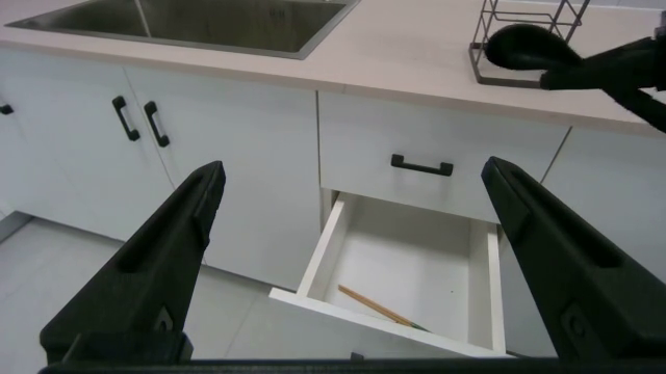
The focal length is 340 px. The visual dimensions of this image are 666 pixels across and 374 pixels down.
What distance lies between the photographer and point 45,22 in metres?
0.78

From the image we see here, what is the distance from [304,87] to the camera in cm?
53.8

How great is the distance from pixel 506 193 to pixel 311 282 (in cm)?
50.0

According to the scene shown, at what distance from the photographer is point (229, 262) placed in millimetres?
976

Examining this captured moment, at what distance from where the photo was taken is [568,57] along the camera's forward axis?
273 mm

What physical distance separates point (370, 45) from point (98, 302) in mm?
666

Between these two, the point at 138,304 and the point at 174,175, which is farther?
the point at 174,175

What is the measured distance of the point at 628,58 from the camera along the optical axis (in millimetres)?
248

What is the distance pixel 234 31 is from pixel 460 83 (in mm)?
709

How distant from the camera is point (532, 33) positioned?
27.0 centimetres

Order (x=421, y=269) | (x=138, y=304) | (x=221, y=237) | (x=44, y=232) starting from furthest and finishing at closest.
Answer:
(x=44, y=232) > (x=221, y=237) > (x=421, y=269) > (x=138, y=304)

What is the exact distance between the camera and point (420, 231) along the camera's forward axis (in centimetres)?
82.4

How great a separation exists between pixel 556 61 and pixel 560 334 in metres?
0.27

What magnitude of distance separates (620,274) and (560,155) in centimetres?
51.9

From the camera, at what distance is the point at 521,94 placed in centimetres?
49.2

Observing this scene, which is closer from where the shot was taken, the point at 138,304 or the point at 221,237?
the point at 138,304

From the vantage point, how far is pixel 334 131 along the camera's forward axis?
0.59 m

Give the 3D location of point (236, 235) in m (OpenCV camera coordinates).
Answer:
(-0.242, 0.108, 0.877)

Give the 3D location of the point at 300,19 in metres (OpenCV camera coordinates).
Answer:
(-0.081, -0.455, 0.888)

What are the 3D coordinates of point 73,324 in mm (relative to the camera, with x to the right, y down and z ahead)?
(-51, 26, 67)

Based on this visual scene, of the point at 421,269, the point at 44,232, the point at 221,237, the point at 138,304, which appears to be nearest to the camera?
the point at 138,304

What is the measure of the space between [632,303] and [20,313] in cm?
143.3

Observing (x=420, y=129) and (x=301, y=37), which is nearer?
(x=420, y=129)
